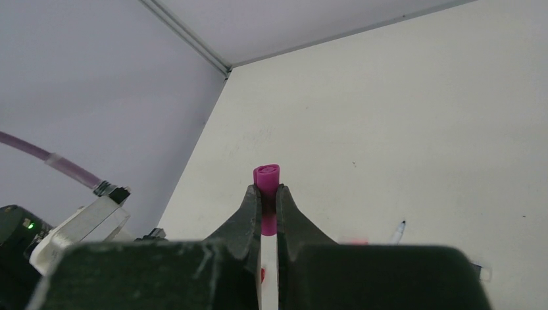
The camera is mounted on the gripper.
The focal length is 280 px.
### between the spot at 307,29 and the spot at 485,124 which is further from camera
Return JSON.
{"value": "spot at 307,29"}

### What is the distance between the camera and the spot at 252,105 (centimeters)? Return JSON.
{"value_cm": 70.1}

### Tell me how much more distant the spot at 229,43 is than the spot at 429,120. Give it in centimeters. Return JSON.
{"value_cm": 40.4}

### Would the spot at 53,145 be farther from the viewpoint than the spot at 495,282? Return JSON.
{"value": true}

